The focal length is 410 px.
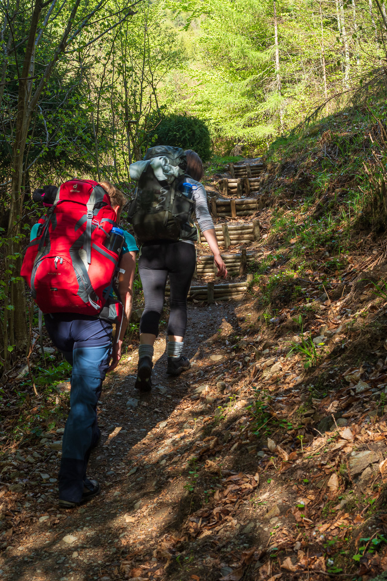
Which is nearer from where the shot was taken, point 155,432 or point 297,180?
point 155,432

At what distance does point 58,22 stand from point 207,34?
65.1 feet

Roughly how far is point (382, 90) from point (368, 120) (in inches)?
32.4

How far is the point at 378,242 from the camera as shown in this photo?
14.3 feet

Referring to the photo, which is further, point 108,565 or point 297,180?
point 297,180

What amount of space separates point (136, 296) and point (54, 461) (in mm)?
3704

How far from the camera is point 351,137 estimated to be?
7.81 meters

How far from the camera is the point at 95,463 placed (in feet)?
10.1

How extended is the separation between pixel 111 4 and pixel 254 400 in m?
8.24

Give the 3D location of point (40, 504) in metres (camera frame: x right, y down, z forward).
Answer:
(-0.98, 1.36, 2.62)

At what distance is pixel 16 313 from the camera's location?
5211 mm

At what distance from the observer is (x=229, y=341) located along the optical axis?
5.07m

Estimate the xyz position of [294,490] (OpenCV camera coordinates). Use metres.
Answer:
(0.50, 0.99, 2.03)

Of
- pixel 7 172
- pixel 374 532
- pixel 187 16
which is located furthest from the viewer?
pixel 187 16

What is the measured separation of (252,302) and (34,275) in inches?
154

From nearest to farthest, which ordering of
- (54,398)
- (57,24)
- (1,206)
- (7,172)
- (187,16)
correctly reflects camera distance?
(54,398), (57,24), (7,172), (1,206), (187,16)

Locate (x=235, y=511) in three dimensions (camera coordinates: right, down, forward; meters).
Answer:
(0.22, 1.12, 2.09)

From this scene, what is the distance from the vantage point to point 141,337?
12.4 ft

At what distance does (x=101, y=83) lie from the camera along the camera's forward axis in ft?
21.2

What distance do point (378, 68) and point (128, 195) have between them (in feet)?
15.7

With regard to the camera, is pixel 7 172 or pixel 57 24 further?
pixel 7 172

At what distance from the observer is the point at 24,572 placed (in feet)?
6.62

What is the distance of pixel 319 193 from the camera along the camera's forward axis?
23.1 ft
